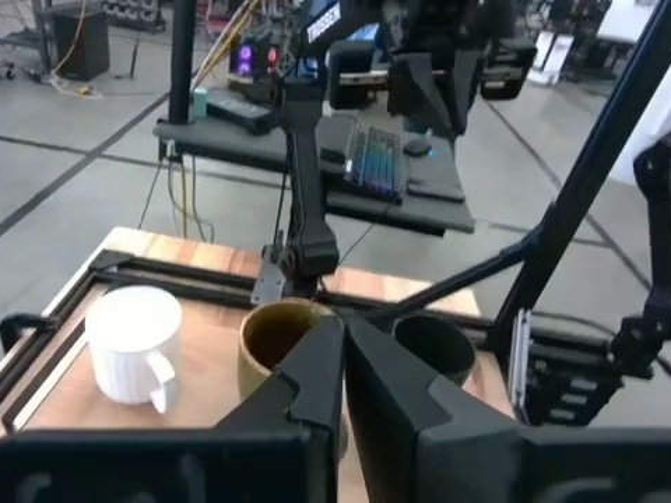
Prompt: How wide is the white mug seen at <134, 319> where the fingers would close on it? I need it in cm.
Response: About 7.8 centimetres, judging by the image.

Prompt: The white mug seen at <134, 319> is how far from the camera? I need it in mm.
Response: I'd estimate 432 millimetres.

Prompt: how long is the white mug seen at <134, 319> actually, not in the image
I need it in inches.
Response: My estimate is 4.4 inches.

